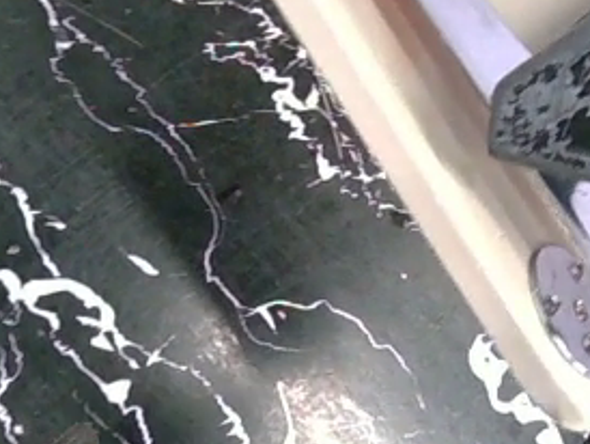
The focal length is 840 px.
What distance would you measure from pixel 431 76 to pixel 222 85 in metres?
0.14

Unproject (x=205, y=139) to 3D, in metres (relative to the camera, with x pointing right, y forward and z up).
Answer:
(-0.028, 0.274, 0.025)

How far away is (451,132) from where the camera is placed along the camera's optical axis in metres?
0.15

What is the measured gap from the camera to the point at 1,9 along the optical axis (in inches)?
10.44

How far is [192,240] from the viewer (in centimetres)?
26.8

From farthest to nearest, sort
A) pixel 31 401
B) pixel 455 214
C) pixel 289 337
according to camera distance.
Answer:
pixel 289 337 → pixel 31 401 → pixel 455 214

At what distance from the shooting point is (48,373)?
9.94 inches

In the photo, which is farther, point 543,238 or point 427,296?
point 427,296

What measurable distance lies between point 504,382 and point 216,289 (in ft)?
0.35

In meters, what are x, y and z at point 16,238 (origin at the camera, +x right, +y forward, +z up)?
(-0.083, 0.256, -0.005)

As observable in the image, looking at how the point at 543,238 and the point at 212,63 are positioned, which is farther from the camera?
the point at 212,63

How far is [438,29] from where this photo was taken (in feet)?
0.48

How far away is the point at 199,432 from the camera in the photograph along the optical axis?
26.0 centimetres

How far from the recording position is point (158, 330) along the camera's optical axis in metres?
0.26

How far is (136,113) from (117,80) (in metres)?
0.01

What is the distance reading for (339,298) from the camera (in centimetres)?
27.7

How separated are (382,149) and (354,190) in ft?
0.44

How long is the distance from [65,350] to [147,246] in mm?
40

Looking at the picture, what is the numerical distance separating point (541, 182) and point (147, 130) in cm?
15.0

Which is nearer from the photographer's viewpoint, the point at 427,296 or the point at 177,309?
the point at 177,309

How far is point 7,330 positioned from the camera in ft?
0.83

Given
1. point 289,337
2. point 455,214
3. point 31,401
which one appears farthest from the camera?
point 289,337

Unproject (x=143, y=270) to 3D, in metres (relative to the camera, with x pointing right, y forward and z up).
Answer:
(-0.047, 0.264, -0.016)
